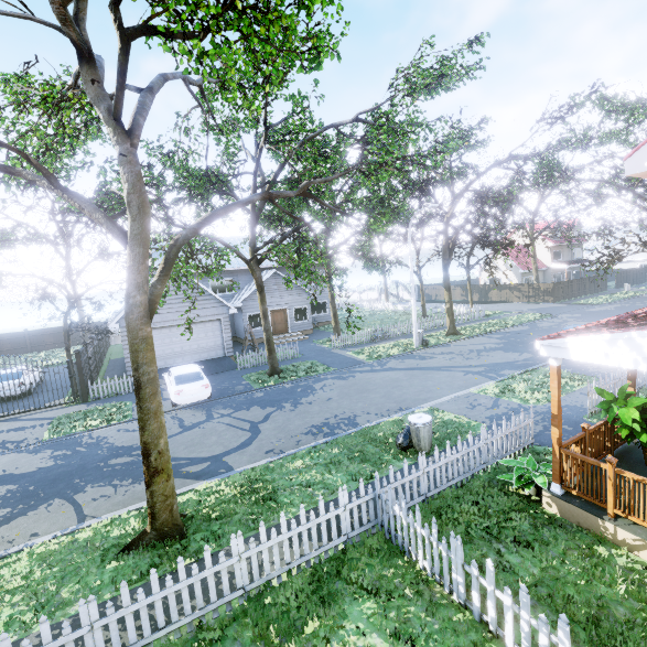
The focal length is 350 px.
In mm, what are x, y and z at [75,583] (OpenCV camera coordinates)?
(-4572, 4800, 6768)

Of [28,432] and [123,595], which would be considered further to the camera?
[28,432]

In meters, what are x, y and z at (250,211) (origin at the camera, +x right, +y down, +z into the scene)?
(-3.63, -5.66, 17.65)

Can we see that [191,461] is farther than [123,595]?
Yes

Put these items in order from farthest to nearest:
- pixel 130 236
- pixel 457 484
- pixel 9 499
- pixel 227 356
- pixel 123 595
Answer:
pixel 227 356
pixel 9 499
pixel 457 484
pixel 130 236
pixel 123 595

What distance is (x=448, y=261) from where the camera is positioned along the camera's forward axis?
80.3ft

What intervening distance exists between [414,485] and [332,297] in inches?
766

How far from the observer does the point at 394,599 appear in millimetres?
5606

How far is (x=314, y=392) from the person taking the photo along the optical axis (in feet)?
53.3

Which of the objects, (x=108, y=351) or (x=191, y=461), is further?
(x=108, y=351)

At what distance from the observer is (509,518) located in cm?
694

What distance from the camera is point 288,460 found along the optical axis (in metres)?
10.5

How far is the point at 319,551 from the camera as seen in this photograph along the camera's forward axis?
21.4 ft

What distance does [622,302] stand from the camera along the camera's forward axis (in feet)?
109

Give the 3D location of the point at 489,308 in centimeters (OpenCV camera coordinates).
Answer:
(1836, -172, 3834)

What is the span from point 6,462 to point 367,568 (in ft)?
42.9

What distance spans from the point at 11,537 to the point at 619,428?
13.9 metres

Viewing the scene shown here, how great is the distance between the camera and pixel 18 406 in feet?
55.0

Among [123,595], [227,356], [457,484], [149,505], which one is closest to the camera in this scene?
[123,595]

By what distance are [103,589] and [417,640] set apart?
18.0 feet

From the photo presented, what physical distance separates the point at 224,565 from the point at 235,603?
0.80 meters

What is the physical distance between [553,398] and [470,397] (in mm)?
7343

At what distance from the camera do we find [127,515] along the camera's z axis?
28.4 ft
